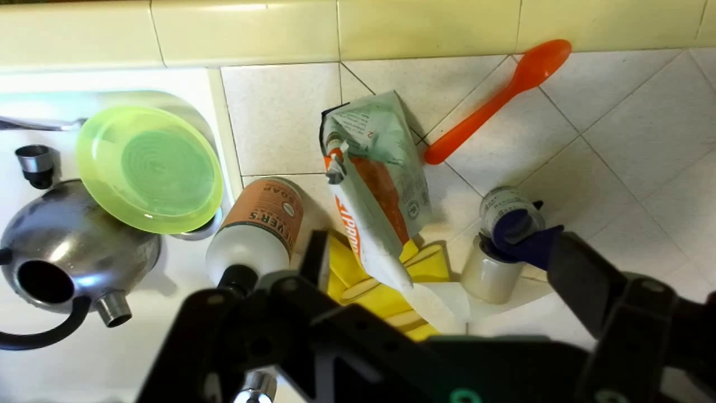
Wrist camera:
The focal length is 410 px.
Work out how far the glossy orange-red spoon seen at 492,112 is from the camera's viewpoint.
(A) 0.38 m
(B) 0.25 m
Answer: A
Camera-to-pixel 184,24 range?
(A) 0.52 m
(B) 0.77 m
(C) 1.15 m
(D) 0.35 m
Answer: D
Depth reading at pixel 384,61?
(A) 0.36 m
(B) 0.20 m
Answer: A
what depth is pixel 12,375 at
(A) 0.56 m
(B) 0.40 m
(C) 1.10 m
(D) 0.79 m
Answer: D
From the camera, how far is pixel 86,28?
(A) 0.35 m
(B) 0.22 m
Answer: A
Camera distance of pixel 58,238?
(A) 0.32 m
(B) 0.54 m
Answer: B
I'm wondering how far the glossy orange-red spoon seen at 492,112 is from pixel 384,61.
(A) 0.11 m
(B) 0.22 m
Answer: A
Which is further into the scene, pixel 151,273 or pixel 386,238?
(A) pixel 151,273
(B) pixel 386,238
Answer: A
